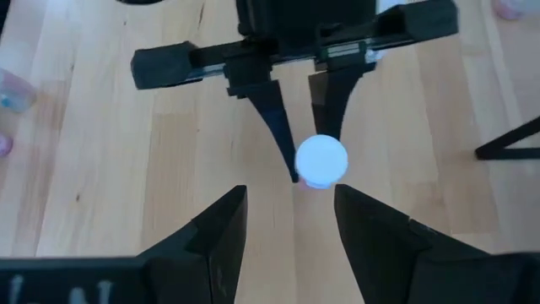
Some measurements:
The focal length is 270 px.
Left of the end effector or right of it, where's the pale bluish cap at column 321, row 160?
The answer is right.
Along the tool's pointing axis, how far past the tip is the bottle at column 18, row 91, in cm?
18 centimeters ahead.
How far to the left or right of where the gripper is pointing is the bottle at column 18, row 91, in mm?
267 millimeters left, roughly.
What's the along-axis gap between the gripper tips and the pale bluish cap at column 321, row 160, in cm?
Roughly 3 centimeters.
